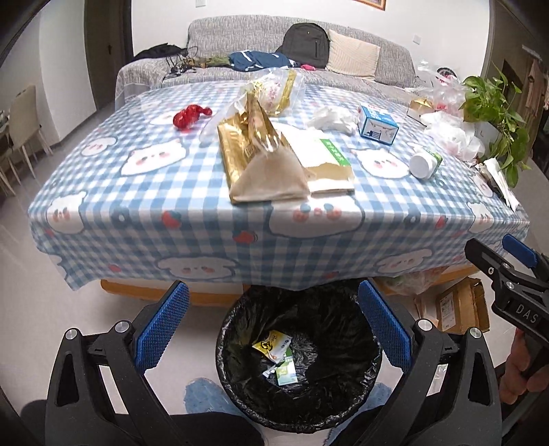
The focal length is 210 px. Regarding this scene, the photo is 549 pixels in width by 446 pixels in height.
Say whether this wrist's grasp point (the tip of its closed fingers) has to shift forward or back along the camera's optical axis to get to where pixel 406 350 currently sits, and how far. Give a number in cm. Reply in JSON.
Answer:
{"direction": "back", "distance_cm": 7.5}

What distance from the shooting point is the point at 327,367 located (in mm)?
411

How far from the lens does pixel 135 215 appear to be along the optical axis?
7.58 inches

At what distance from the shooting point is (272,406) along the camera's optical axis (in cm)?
25.8

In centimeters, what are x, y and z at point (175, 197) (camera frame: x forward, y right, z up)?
(20.5, -10.2, 2.9)

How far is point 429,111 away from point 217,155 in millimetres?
663

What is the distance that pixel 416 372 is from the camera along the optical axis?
4.2 centimetres

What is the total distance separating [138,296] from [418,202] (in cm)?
58.7

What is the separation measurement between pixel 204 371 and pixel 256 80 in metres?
0.69

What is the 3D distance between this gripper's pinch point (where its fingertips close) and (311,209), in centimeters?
9.9

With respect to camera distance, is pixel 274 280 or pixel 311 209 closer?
pixel 311 209

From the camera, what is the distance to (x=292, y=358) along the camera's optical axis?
1.490 feet

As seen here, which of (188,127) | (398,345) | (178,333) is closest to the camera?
(398,345)

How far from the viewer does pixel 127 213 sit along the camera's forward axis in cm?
19.1

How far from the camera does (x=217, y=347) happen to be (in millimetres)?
285

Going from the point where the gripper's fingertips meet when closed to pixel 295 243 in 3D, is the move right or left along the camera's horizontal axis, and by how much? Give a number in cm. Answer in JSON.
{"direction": "right", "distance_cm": 2.7}

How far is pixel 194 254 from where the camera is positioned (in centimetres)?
25.0

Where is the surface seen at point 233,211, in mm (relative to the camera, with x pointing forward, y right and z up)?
(200, -38, 13)

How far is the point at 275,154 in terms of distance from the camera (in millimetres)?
157

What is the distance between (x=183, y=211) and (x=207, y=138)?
0.494 ft

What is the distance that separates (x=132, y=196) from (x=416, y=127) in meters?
0.68

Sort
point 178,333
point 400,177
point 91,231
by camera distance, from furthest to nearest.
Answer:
point 178,333 → point 400,177 → point 91,231

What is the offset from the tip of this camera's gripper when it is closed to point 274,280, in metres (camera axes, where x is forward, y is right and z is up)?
(0.181, 0.003, -0.049)

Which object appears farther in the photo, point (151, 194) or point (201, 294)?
point (201, 294)

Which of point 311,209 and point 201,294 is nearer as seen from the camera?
point 311,209

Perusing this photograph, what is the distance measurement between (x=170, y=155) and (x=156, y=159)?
21mm

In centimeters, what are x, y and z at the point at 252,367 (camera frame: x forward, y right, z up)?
(41.1, -4.8, -33.3)
